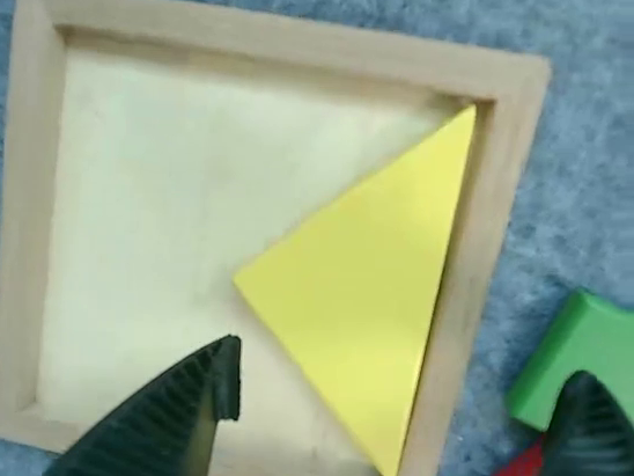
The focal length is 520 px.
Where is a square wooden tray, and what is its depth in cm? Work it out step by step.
Location: (275, 46)
Opposite edges: (1, 218), (485, 294)
Apparent size = √((485 - 1)² + (294 - 218)²) = 490 px
Physical size ≈ 12.3 cm
Depth = focal length · physical size / apparent size = 520 · 12.3 / 490 = 13.1 cm
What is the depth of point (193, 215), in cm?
13.5
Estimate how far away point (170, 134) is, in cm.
13.2
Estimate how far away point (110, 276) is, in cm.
14.0
